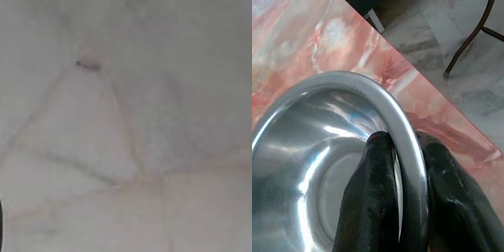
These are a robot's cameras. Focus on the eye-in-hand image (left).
From the viewpoint of this photo, the spot at pixel 196,49 is 65.5 centimeters away.
The straight-line distance between the spot at pixel 99,166 and the spot at pixel 221,12 is 24.4 centimeters.
From the lens, the pale marble floor at 91,9 is about 68.0 centimeters away.
